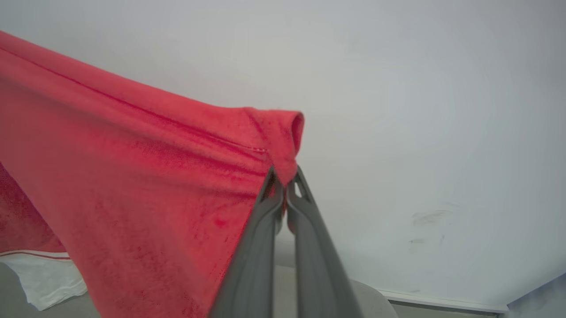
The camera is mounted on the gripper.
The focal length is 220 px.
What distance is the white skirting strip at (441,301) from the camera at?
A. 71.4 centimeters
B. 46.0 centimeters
A.
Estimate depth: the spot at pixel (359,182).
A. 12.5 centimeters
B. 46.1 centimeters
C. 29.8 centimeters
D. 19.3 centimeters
B.
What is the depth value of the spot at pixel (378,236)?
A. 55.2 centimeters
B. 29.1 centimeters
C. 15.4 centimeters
A.
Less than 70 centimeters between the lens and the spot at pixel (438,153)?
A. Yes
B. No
A.
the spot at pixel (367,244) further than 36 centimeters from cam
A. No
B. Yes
B.
